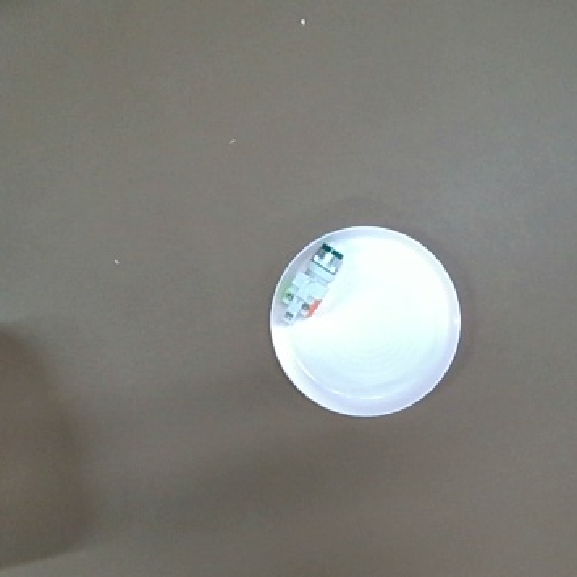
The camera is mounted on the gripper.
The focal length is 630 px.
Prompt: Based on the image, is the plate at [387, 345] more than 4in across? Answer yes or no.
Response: Yes.

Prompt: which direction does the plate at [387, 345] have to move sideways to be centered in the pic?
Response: Left.

